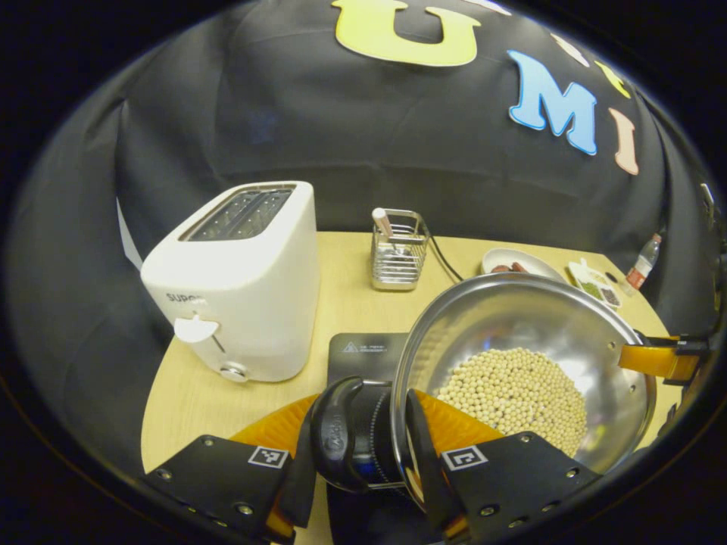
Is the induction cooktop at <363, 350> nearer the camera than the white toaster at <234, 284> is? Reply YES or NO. NO
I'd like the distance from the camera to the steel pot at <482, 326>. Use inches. 8.4 inches
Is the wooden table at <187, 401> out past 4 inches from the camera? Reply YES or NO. YES
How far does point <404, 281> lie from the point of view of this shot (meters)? 0.382 meters
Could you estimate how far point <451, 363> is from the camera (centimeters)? 19.9 centimeters
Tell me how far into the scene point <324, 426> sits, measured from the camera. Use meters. 0.090 meters
